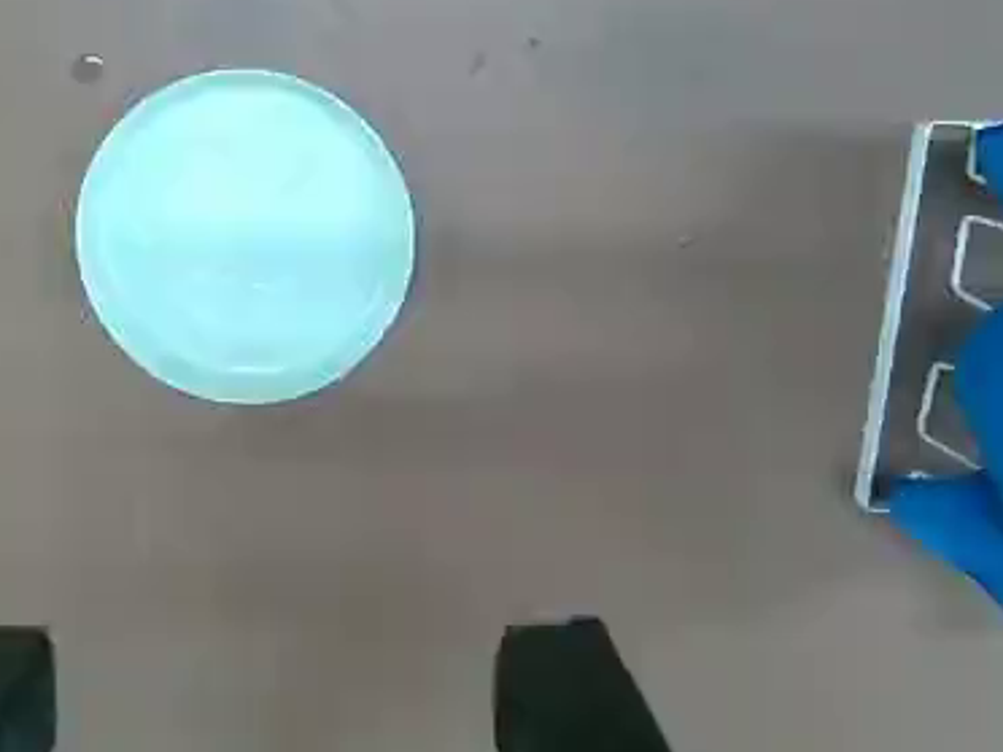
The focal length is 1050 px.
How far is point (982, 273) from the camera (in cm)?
57.9
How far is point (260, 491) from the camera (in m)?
0.618
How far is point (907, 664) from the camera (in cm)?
64.0
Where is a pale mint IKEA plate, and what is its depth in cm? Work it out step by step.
Pixel: (246, 233)
Edges: (76, 237), (413, 237)
Size in the image = 413 − 76 = 337 px
Physical size ≈ 18.4 cm
Distance from the camera = focal length × physical size ÷ size in the image = 1050 × 18.4 ÷ 337 = 57.3 cm
